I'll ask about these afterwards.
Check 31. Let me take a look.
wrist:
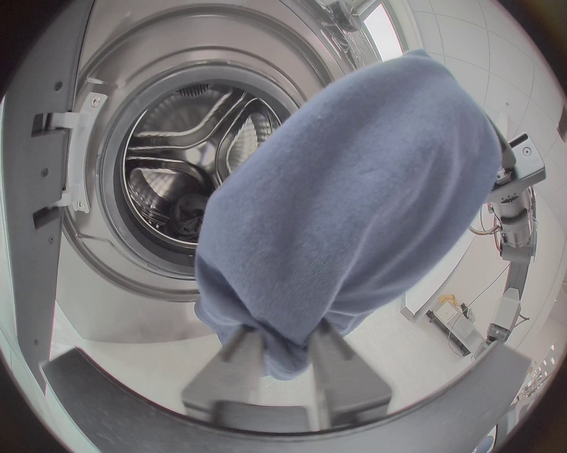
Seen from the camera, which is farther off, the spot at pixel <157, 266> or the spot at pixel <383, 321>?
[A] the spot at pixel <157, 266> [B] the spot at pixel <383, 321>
[B] the spot at pixel <383, 321>
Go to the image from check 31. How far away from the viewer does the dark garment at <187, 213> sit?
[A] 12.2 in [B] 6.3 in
[A] 12.2 in
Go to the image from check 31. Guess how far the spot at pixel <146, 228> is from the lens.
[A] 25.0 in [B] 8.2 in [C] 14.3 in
[B] 8.2 in
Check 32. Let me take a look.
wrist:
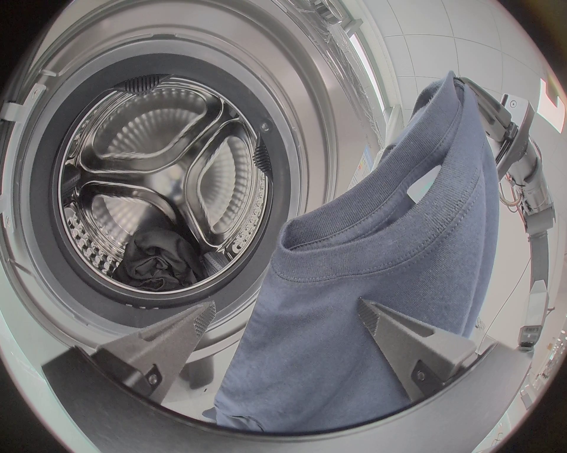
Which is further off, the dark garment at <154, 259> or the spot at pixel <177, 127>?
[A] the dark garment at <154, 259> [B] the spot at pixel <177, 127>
[B] the spot at pixel <177, 127>
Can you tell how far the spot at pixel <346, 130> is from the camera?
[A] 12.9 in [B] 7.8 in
[B] 7.8 in
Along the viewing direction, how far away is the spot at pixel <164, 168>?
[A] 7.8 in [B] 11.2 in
[B] 11.2 in
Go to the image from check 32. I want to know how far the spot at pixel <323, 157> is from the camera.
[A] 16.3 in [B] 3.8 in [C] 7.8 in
[C] 7.8 in
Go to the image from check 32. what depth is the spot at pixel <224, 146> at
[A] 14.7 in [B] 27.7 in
[A] 14.7 in
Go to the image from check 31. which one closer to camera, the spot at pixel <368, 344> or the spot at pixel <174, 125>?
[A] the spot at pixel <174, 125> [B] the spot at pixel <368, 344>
[A] the spot at pixel <174, 125>
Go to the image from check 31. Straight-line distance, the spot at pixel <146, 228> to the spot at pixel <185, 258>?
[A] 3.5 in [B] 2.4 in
[A] 3.5 in
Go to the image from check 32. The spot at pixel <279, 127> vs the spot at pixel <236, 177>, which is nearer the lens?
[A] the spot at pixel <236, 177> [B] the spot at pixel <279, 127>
[B] the spot at pixel <279, 127>
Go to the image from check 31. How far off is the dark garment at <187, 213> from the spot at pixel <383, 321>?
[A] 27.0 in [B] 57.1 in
[B] 57.1 in
